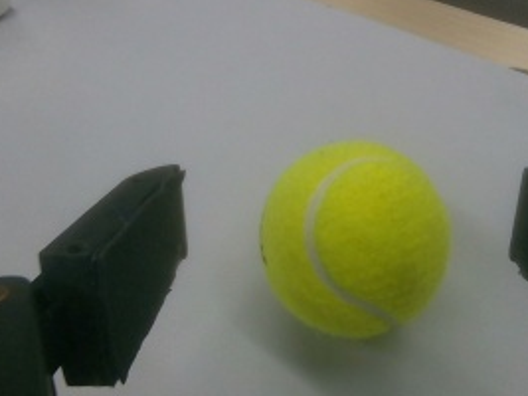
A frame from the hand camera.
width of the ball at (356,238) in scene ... 6.1 cm.
